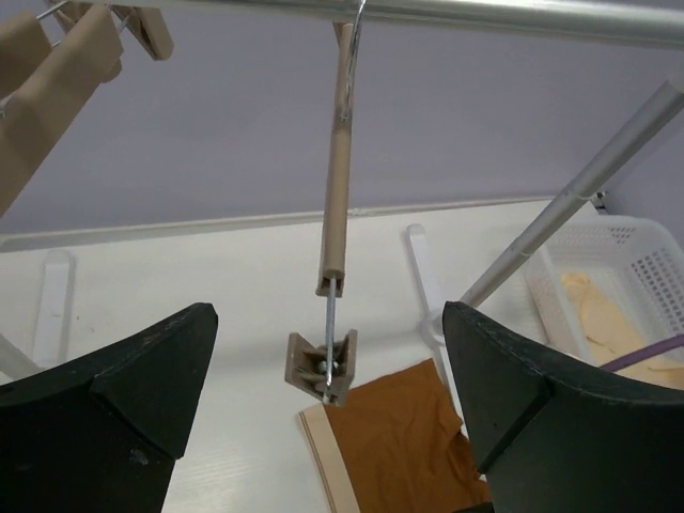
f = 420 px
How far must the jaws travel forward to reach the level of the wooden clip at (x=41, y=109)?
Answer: 9.8 centimeters
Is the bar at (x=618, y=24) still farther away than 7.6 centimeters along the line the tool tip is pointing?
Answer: yes
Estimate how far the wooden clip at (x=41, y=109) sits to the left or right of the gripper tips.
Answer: left by 13.7 centimeters
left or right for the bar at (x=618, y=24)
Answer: right
